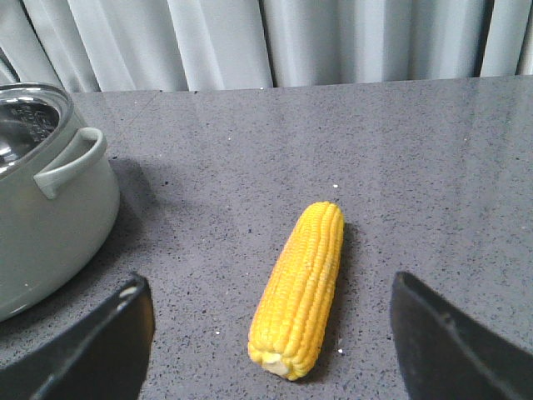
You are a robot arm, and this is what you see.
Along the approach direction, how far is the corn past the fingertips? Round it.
Roughly 0.15 metres.
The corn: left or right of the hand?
Right.
